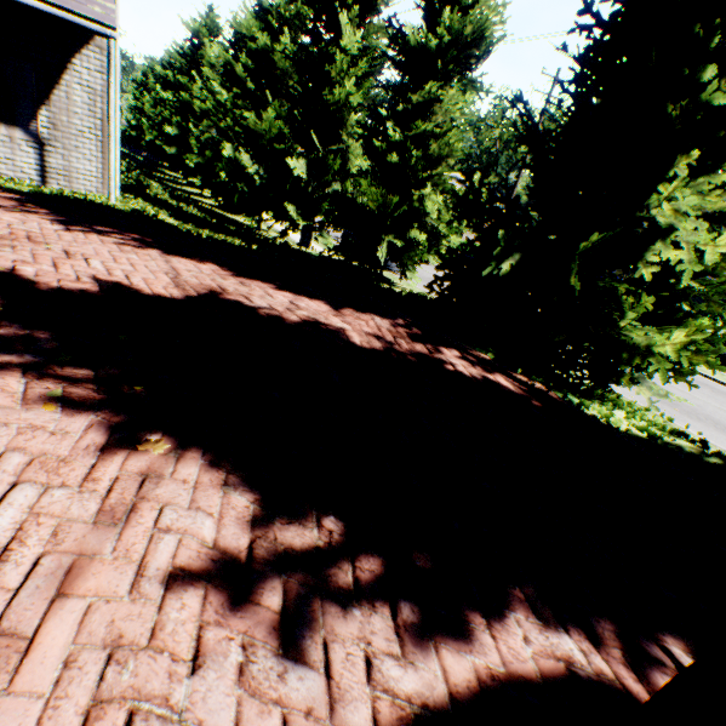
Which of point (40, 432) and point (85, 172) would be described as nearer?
point (40, 432)

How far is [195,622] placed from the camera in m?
1.70

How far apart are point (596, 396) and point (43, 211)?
31.4ft

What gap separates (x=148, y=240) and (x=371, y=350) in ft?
14.7

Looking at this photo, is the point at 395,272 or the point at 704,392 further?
the point at 395,272

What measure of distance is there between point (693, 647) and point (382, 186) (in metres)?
10.6

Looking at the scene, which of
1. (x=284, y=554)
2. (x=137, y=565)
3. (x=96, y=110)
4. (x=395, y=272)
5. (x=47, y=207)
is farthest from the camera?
(x=395, y=272)

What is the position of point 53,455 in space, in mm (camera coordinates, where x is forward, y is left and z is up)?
(2100, 1655, -492)

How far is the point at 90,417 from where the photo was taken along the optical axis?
2386 mm

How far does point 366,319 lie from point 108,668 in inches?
181

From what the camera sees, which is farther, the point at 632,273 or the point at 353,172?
the point at 353,172

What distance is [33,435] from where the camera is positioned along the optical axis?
2.15 m

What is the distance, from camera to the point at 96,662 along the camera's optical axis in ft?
4.87

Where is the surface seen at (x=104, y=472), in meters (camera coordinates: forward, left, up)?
(2.13, 1.40, -0.59)

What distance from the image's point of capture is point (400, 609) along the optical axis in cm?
204

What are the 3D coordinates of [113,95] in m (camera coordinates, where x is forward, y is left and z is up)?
(8.23, 5.27, 5.67)

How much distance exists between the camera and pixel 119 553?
5.99ft

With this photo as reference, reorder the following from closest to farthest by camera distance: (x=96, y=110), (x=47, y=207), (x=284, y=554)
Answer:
(x=284, y=554), (x=47, y=207), (x=96, y=110)

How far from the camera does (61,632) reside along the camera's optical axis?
1519 millimetres

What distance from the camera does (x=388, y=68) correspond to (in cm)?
1326

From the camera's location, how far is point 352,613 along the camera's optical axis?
6.37ft

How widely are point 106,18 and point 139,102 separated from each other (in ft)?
198

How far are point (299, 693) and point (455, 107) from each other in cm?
1106
